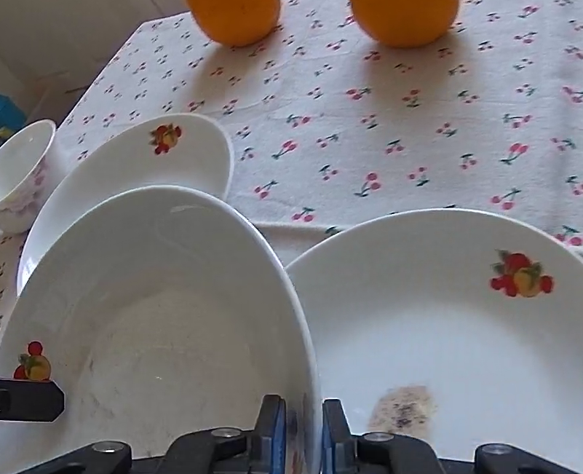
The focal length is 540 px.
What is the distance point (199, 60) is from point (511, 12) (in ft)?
0.96

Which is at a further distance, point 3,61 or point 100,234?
point 3,61

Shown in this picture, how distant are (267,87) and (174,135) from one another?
0.285 ft

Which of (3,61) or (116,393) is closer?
(116,393)

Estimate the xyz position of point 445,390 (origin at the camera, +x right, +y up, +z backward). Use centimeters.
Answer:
(6.6, -6.6, -22.1)

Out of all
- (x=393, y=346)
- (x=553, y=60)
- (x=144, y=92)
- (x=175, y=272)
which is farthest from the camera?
(x=144, y=92)

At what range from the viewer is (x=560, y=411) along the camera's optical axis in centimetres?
19.7

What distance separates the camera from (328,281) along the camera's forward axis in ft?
0.85

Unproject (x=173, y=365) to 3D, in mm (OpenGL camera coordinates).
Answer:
(-41, -43, -180)

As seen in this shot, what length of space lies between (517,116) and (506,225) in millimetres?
114

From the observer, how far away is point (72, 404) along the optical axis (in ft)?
0.66

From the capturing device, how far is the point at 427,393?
0.733ft

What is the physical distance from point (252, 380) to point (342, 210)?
174 millimetres

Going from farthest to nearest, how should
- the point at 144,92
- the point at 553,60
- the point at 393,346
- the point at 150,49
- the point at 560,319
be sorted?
the point at 150,49, the point at 144,92, the point at 553,60, the point at 393,346, the point at 560,319

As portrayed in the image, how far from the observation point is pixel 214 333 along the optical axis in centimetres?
17.0

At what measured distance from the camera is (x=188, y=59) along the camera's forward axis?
518 millimetres

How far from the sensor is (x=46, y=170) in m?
0.42

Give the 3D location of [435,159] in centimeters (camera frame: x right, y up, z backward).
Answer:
(8.5, 4.7, -31.1)

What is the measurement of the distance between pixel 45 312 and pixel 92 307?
22 mm

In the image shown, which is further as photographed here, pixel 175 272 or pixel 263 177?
pixel 263 177

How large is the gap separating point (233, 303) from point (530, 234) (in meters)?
0.13

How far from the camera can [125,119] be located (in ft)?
1.63

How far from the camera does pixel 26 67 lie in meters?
1.81
